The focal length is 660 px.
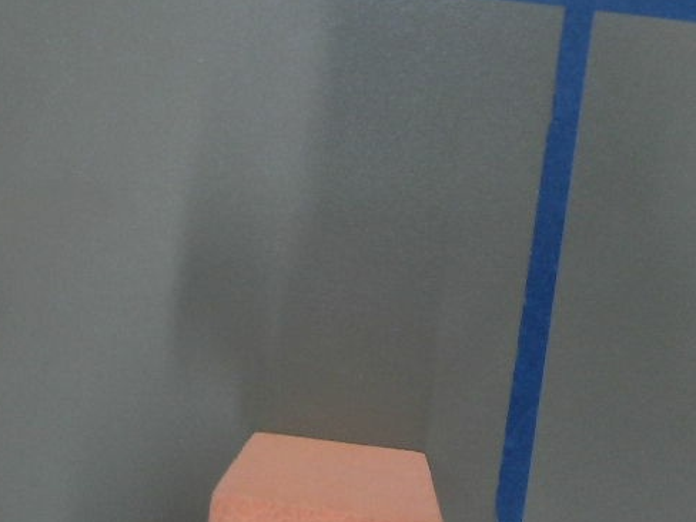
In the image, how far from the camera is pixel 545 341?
9.21 inches

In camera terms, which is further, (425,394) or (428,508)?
(425,394)

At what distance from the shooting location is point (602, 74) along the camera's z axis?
234mm

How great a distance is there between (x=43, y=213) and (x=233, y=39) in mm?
94

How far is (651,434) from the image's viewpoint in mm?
233

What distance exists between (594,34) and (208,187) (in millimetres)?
147

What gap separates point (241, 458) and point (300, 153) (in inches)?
4.19

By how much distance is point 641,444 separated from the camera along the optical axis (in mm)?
233

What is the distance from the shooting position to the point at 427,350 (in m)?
0.23

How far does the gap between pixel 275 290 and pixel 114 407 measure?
0.239ft

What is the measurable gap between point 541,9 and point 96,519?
0.24 m

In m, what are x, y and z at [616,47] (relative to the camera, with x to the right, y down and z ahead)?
(0.094, -0.075, 0.234)

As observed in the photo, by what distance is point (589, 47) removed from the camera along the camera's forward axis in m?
0.23

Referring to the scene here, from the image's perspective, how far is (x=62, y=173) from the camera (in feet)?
0.78

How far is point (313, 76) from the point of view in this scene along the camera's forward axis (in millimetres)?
236

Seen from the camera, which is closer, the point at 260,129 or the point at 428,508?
the point at 428,508

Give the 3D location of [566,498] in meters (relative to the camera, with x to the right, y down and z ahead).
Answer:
(0.076, 0.083, 0.233)

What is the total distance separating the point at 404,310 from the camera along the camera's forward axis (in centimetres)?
23.5

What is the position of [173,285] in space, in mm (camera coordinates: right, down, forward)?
(-63, 9, 237)

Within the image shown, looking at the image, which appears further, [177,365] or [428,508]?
[177,365]
